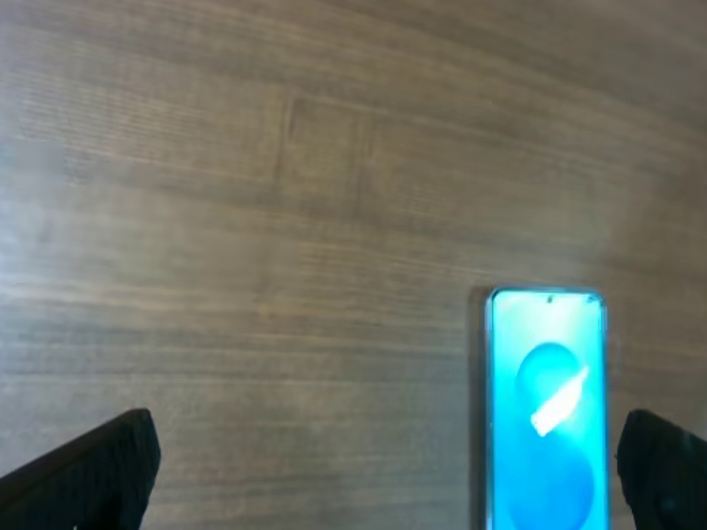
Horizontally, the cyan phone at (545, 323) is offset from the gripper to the right.
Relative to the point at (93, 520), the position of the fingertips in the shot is higher.
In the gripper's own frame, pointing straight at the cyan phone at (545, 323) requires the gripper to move down.
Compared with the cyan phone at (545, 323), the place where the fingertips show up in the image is lower.
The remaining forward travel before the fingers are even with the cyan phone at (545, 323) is 13 centimetres.
